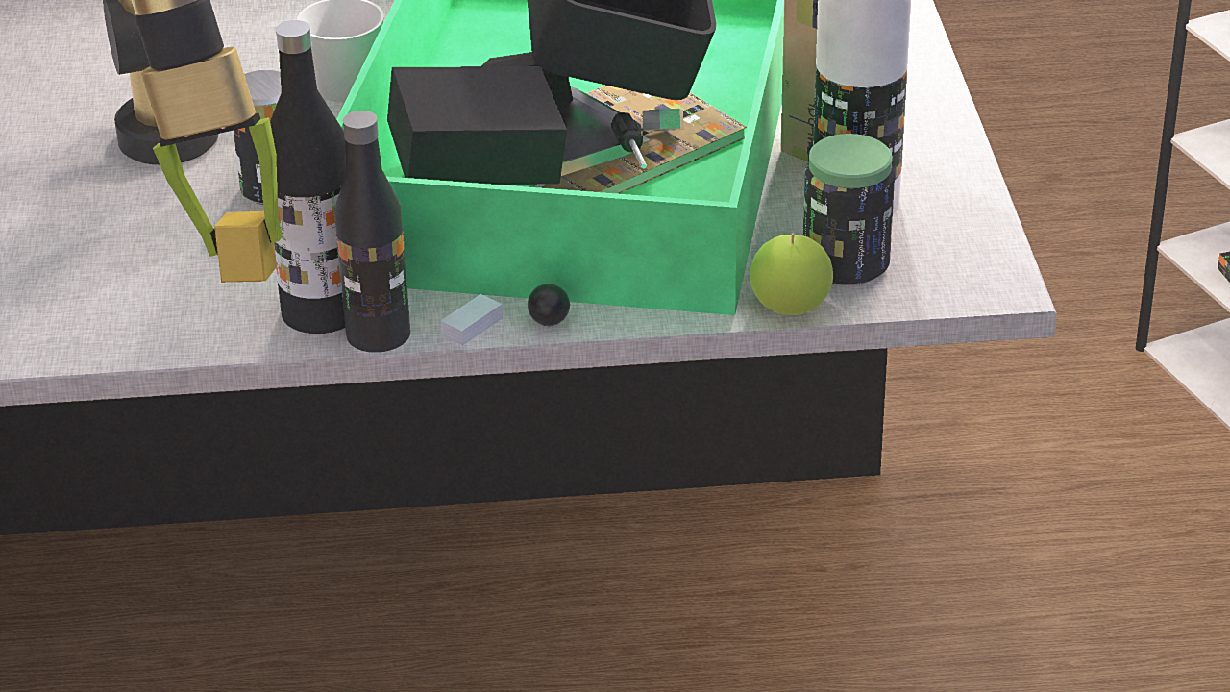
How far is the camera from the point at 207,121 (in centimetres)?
216.9

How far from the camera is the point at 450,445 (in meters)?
3.45

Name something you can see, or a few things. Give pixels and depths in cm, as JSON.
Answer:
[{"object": "ball", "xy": [549, 305], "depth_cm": 237.0}, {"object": "bottle", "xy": [307, 189], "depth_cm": 230.0}]

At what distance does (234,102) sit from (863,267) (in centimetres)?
62.7

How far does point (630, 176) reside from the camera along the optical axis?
2576mm

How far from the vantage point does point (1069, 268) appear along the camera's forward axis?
3.94 meters

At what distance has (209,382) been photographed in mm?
2362

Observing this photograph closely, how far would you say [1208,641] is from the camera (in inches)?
128.37

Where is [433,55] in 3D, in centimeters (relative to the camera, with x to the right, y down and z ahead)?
(-19.8, -31.7, 280.8)

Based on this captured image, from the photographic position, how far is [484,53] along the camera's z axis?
2.81m

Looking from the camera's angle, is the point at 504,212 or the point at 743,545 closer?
the point at 504,212

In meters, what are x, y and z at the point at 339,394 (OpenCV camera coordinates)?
(-0.362, 0.064, 3.382)

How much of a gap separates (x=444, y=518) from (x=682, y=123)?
3.341 feet

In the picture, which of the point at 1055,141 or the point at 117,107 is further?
the point at 1055,141

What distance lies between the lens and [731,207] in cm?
233.6

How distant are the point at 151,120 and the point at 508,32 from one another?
0.43 meters

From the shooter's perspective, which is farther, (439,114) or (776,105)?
(776,105)

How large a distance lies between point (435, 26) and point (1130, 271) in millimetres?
1499
